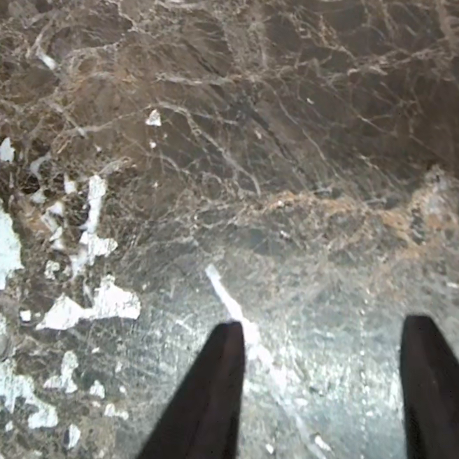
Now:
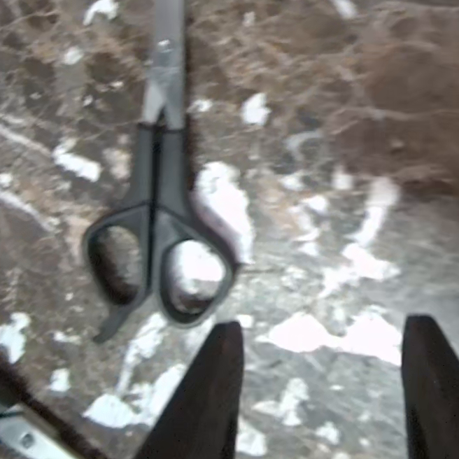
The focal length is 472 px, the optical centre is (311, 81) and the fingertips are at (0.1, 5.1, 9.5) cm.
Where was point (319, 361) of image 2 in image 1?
[80, 332]
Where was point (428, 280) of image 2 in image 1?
[138, 245]
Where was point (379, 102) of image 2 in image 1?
[81, 122]
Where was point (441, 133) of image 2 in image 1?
[124, 133]
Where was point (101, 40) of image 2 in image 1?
out of view
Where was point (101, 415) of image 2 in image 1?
out of view
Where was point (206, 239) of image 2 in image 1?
out of view
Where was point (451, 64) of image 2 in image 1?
[120, 83]
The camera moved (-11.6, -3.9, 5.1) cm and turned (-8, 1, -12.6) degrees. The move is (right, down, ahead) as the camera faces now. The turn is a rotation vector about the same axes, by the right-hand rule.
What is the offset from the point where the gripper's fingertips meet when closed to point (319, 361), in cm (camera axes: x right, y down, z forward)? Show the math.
Same point in image 1: (80, 332)
Lens distortion: small
Corrected for the turn = (80, 332) rotated by (8, -1, 12.6) degrees = (42, 202)
Shift in x = 42 - 319 = -277 px
Pixels from centre = 42 - 311 = -269 px
Depth = (focal length * move right - pixels from centre * move ahead) / shift = (472 * (-11.6) - (-269) * 5.1) / (-277) = (-5475.2 - (-1371.9)) / (-277) = -4103.3 / (-277) = 14.8 cm
Right of the camera: about 0.2 cm
Down from the camera: about 8.2 cm
From the fingertips = (right, down, depth) - fingertips = (0.2, 8.2, 14.8) - (0.1, 5.1, 9.5) = (0.1, 3.1, 5.3) cm
Is that point where the fingertips would close? no
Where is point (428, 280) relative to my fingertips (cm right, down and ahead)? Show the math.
Same point in image 1: (138, 245)
Lens distortion: small
Corrected for the turn = (138, 245) rotated by (8, -1, 12.6) degrees = (111, 135)
Shift in x = 111 - 428 = -317 px
Pixels from centre = 111 - 311 = -200 px
Depth = (focal length * move right - pixels from centre * move ahead) / shift = (472 * (-11.6) - (-200) * 5.1) / (-317) = (-5475.2 - (-1020)) / (-317) = -4455.2 / (-317) = 14.1 cm
Right of the camera: about 3.5 cm
Down from the camera: about 5.6 cm
From the fingertips = (right, down, depth) - fingertips = (3.5, 5.6, 14.1) - (0.1, 5.1, 9.5) = (3.4, 0.5, 4.6) cm
Is that point where the fingertips would close? no
